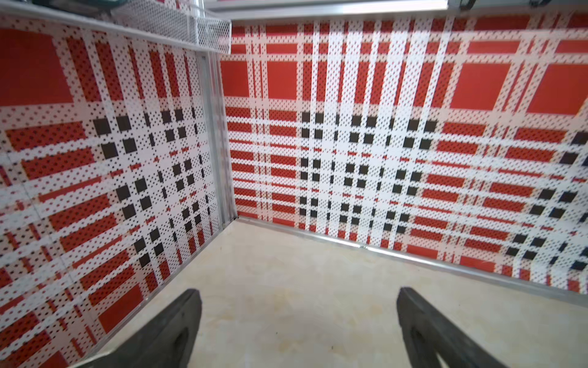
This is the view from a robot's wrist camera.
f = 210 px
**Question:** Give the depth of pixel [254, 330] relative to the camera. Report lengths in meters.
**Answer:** 0.321 m

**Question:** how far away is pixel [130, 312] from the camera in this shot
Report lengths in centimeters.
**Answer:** 38.6 cm

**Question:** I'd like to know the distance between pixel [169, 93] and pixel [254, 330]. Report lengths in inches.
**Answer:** 16.7 in

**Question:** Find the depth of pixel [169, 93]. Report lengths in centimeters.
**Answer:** 40.0 cm

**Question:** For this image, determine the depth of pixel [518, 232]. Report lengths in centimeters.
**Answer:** 43.1 cm

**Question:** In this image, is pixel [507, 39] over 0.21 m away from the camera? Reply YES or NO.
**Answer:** YES

